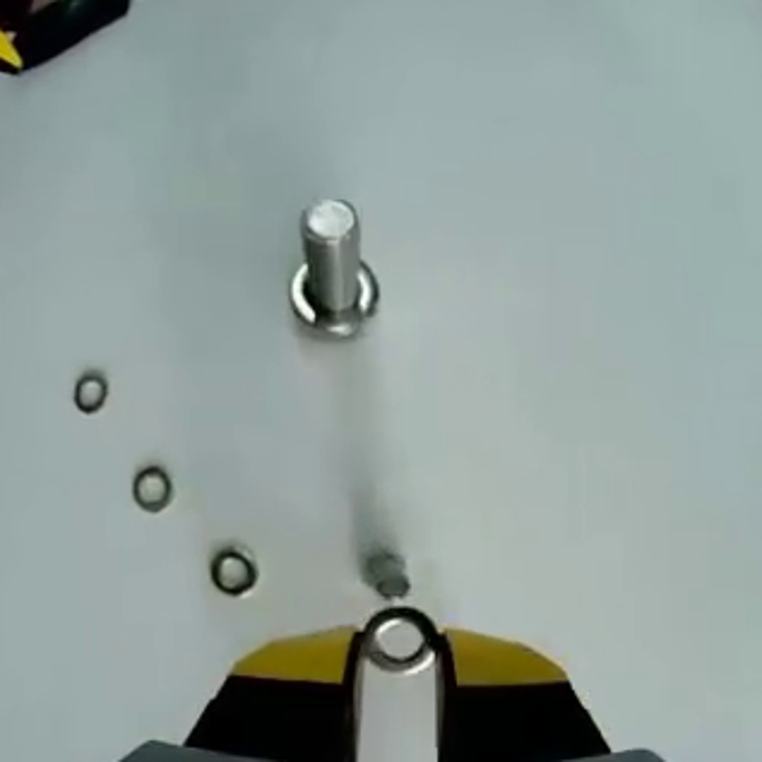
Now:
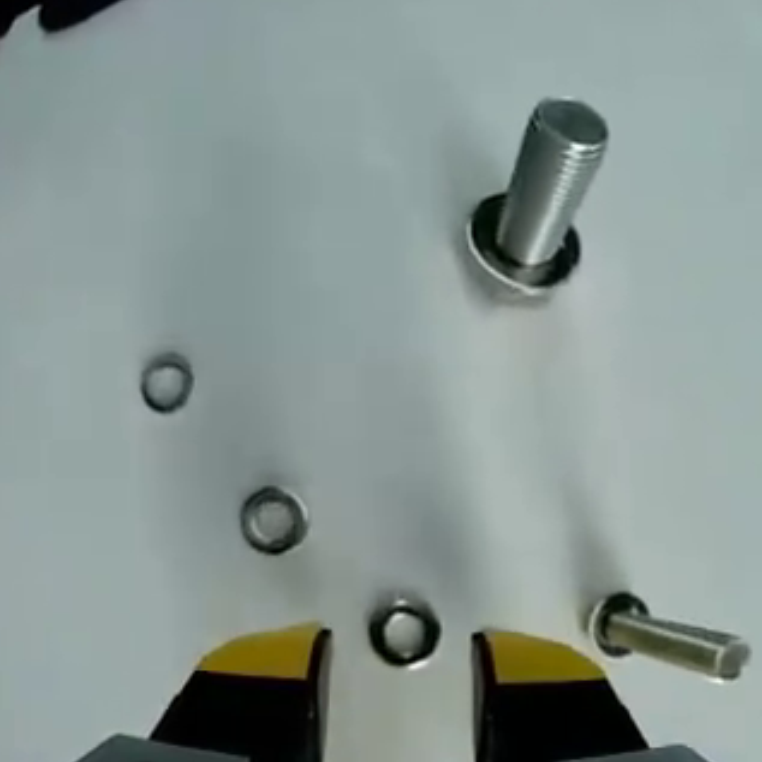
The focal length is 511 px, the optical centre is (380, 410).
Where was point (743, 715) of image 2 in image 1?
hidden
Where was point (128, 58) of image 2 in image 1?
[74, 116]
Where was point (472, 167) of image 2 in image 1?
hidden
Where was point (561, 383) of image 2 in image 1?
[366, 396]
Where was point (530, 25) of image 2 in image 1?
[406, 77]
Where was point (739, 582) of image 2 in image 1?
[521, 560]
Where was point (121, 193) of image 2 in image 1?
[64, 244]
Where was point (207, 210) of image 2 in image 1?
[124, 262]
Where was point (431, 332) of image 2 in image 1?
[271, 359]
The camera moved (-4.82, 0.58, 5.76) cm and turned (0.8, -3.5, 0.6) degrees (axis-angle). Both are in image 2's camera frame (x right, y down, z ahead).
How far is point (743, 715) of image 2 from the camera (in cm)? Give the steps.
Match in image 1: hidden, so can't triangulate
Estimated depth ≈ 11.6 cm
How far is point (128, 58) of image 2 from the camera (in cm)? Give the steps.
Match in image 1: (74, 116)
Lens distortion: too large to triangulate
Estimated depth ≈ 20.4 cm
